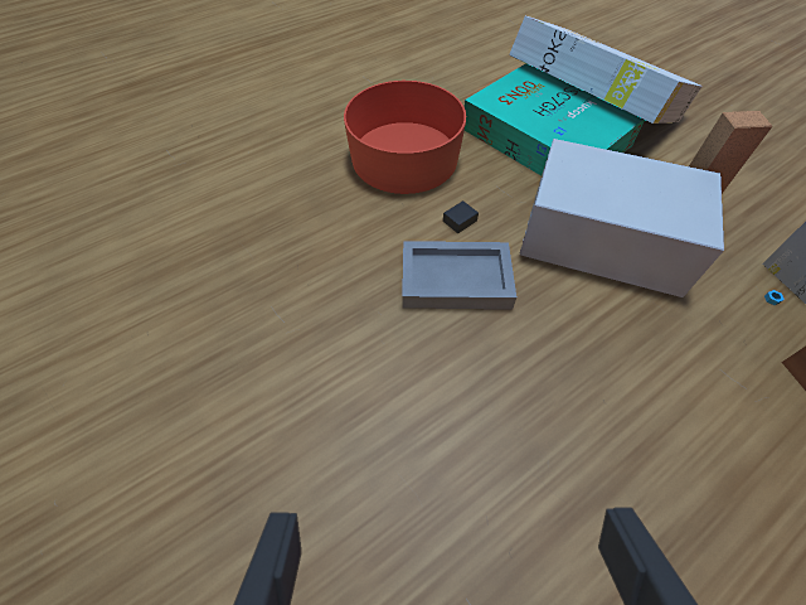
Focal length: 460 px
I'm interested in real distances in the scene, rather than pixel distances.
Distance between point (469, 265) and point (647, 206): 5.2 inches
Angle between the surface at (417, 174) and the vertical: 4 deg
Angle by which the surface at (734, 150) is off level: 90 deg
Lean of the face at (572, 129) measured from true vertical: 90 deg
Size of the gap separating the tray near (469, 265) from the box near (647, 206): 0.4 inches
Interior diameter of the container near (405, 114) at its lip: 4.1 inches
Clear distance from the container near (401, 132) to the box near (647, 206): 2.9 inches
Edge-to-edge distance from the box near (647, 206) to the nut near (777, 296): 2.3 inches
